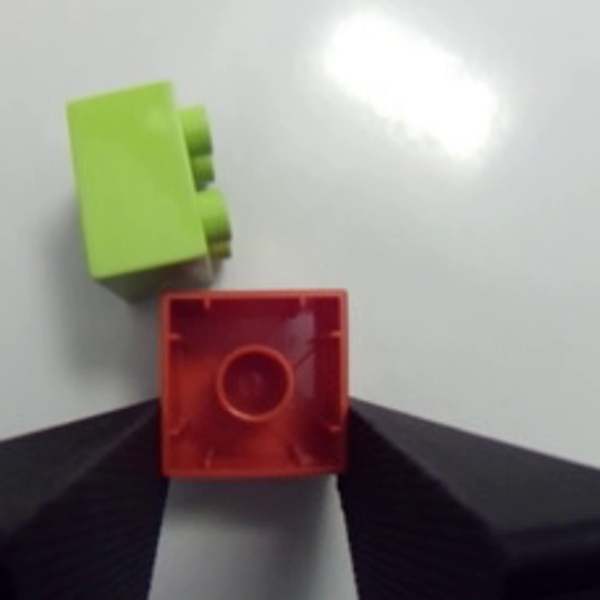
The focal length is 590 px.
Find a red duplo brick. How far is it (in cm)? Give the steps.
Location: (255, 381)
Edges: (161, 383), (347, 383)
Size in the image = 347 - 161 = 186 px
True size ≈ 3.1 cm
Distance from the camera = focal length * true size / size in the image = 590 * 3.1 / 186 = 9.8 cm
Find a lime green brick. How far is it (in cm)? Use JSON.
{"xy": [140, 182], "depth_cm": 9.4}
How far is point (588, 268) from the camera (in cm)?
12.6
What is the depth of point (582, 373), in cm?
12.2
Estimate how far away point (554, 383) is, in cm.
12.1
